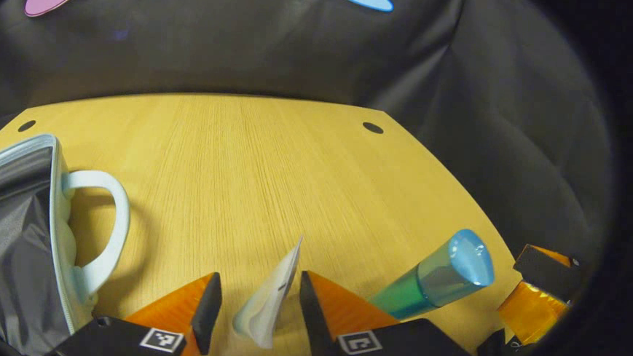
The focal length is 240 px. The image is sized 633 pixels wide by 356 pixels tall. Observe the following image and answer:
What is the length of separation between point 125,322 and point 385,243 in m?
0.275

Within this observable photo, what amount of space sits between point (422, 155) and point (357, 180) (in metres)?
0.275

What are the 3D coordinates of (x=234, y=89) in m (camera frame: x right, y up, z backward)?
(-0.180, 0.236, -0.478)

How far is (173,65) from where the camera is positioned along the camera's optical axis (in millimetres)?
371

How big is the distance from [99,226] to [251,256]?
0.172m

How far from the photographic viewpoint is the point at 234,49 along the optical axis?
0.397 m

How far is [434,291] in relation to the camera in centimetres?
11.3

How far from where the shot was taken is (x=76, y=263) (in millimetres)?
116

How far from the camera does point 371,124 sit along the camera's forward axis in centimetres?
56.5

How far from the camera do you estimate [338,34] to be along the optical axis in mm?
443

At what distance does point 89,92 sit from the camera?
0.318m

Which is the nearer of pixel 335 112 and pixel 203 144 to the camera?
pixel 203 144

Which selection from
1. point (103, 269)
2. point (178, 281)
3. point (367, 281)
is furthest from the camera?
point (367, 281)

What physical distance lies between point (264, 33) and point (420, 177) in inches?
17.94

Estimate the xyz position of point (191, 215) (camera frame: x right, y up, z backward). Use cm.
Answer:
(-12.6, -4.5, -21.1)

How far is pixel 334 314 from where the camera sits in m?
0.093

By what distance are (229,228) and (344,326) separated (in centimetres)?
17.0

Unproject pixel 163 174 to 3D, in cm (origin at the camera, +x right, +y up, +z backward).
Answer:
(-18.4, 0.6, -23.8)

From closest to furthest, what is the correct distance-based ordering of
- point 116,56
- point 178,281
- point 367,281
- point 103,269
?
1. point 103,269
2. point 178,281
3. point 367,281
4. point 116,56

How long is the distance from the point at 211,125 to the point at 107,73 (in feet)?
1.067

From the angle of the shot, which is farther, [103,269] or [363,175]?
[363,175]

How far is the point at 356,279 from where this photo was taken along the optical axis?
8.75 inches
